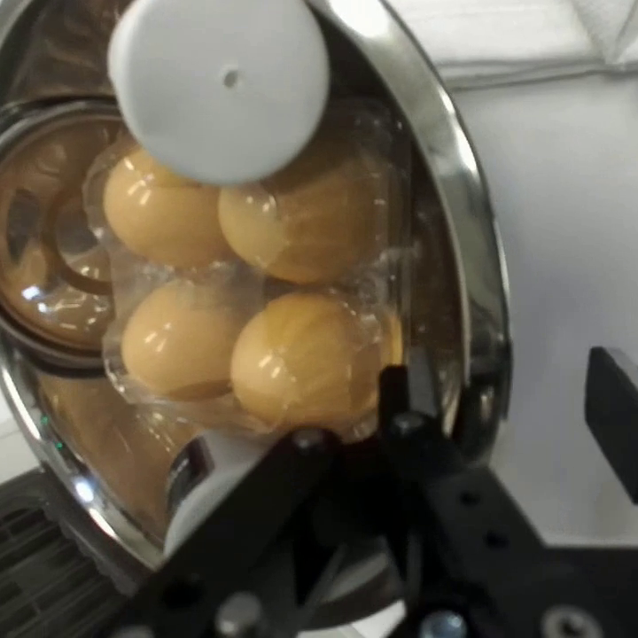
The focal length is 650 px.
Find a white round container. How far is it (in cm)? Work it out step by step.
Position in the image: (221, 89)
Edges: (115, 93), (328, 93)
Apparent size = 328 - 115 = 213 px
Physical size ~ 4.5 cm
Depth = focal length * physical size / apparent size = 650 * 4.5 / 213 = 13.7 cm
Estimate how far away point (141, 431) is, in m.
0.236
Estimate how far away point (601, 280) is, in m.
0.196
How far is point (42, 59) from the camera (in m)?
0.197
